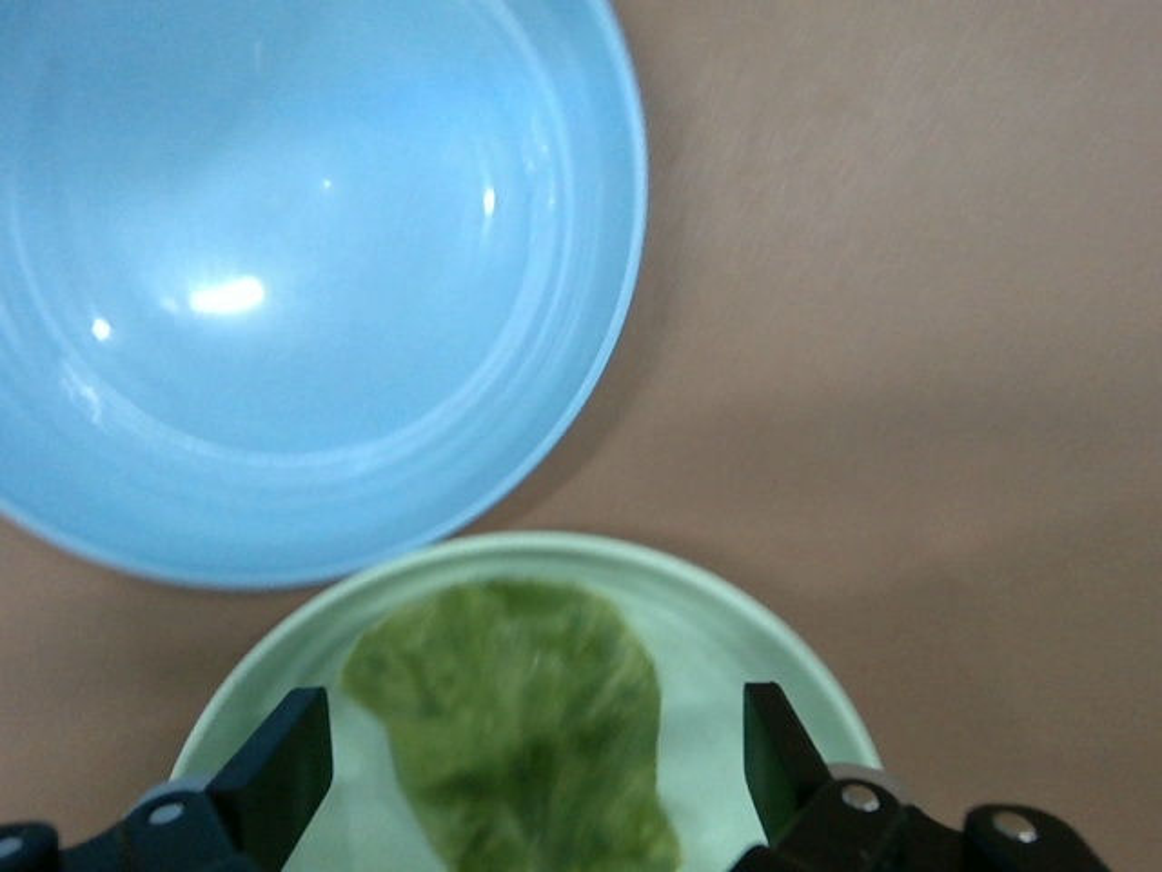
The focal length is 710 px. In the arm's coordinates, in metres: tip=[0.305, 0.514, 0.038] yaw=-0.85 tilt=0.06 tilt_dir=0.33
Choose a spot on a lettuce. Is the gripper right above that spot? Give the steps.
Lettuce: at (520, 720)
Going straight down, the gripper lands at: (542, 652)
Error right in the image: about -0.007 m
Error up in the image: about -0.018 m
Image right, in the arm's axes = (cos(yaw), sin(yaw)) = (cos(-0.85), sin(-0.85)) = (0.660, -0.751)
Image up, in the arm's axes = (-sin(yaw), cos(yaw)) = (0.751, 0.660)
Move = error right * image right + error up * image up = -0.007 * (0.660, -0.751) + (-0.018) * (0.751, 0.660) = (-0.018, -0.007) m
New position = tip + move = (0.305, 0.514) + (-0.018, -0.007) = (0.287, 0.507) m
Length of the move = sqrt((-0.018)^2 + (-0.007)^2) = 0.019 m
Lined up (within 0.02 m)? 0.019 < 0.02, so yes
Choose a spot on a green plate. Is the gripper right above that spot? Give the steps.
Green plate: at (772, 627)
Going straight down, the gripper lands at: (542, 652)
Error right in the image: about 0.059 m
Error up in the image: about 0.011 m
Image right, in the arm's axes = (cos(yaw), sin(yaw)) = (cos(-0.85), sin(-0.85)) = (0.660, -0.751)
Image up, in the arm's axes = (-sin(yaw), cos(yaw)) = (0.751, 0.660)
Move = error right * image right + error up * image up = 0.059 * (0.660, -0.751) + 0.011 * (0.751, 0.660) = (0.047, -0.037) m
New position = tip + move = (0.305, 0.514) + (0.047, -0.037) = (0.352, 0.477) m
Length of the move = sqrt(0.047^2 + (-0.037)^2) = 0.060 m
Lined up (within 0.02 m)? 0.060 >= 0.02, so no
